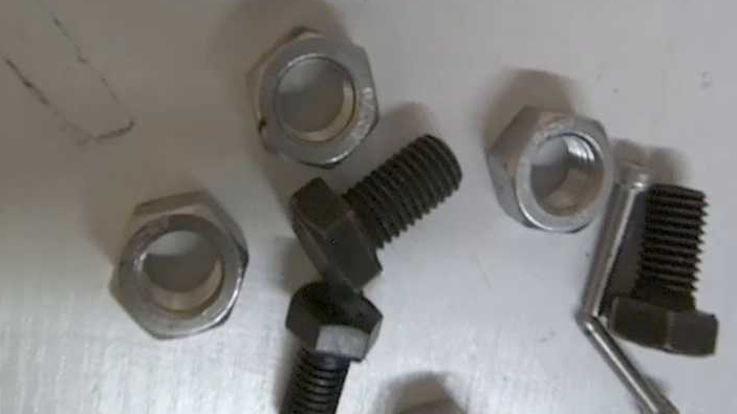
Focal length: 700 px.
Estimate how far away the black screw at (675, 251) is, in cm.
14.5
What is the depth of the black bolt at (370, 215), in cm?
13.9
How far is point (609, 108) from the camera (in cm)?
16.2
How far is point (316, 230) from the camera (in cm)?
13.1
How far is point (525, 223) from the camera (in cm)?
15.2
